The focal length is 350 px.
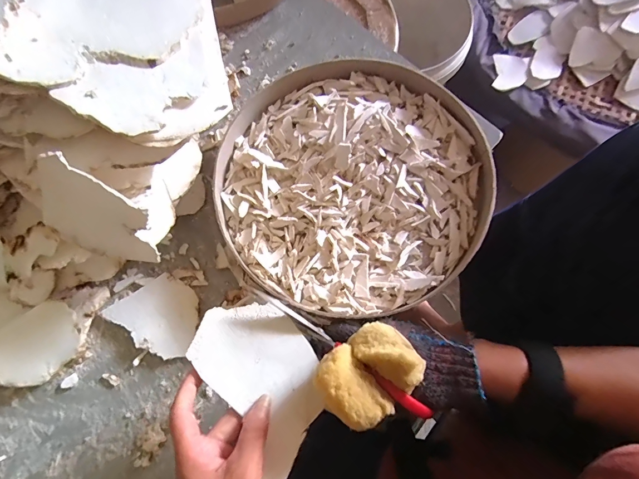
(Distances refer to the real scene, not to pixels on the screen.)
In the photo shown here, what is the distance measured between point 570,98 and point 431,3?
0.366m

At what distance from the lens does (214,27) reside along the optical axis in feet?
1.062

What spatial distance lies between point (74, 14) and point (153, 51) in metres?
0.068

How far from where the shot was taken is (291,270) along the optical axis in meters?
0.380

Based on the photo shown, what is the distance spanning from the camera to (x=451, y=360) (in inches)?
10.83

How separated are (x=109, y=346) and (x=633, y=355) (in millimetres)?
488

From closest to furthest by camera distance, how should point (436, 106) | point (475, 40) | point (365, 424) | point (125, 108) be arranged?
point (365, 424) → point (125, 108) → point (436, 106) → point (475, 40)

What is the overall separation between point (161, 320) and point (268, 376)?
0.160 meters

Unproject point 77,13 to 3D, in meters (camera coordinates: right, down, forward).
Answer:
(-0.199, -0.186, 0.285)

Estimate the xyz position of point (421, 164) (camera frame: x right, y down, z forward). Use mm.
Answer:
(115, -85, 389)

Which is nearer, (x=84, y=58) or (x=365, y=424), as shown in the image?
(x=365, y=424)

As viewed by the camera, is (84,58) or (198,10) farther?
(198,10)

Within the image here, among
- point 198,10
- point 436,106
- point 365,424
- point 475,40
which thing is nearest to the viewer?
point 365,424

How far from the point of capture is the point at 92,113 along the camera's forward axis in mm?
268

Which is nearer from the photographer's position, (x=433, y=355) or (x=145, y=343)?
(x=433, y=355)

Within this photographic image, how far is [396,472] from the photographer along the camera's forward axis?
361 millimetres

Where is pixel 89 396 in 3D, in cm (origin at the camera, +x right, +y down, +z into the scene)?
(-24.9, 17.0, 37.5)

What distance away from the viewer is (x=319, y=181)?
0.393 meters

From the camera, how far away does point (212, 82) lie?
0.305 m

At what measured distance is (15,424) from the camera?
0.369 metres

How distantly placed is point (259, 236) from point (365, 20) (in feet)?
1.169

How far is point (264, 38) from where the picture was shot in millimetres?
487

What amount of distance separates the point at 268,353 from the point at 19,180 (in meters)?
0.268
